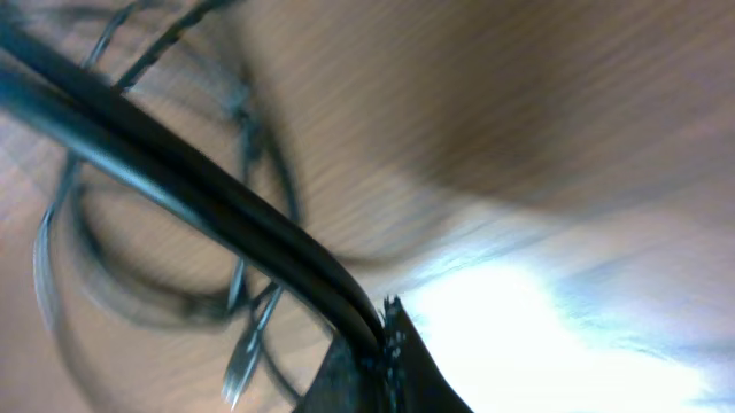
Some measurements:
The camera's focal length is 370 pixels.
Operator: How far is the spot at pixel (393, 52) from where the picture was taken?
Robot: I'd say 6.0 inches.
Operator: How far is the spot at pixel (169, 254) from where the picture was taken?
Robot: I'd say 8.9 inches.
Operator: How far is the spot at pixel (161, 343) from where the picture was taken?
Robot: I'd say 9.6 inches.
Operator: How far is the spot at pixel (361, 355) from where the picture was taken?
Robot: I'd say 2.9 inches.
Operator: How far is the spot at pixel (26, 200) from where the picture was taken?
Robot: I'd say 11.1 inches.
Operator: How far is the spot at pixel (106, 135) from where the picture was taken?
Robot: I'd say 2.4 inches.
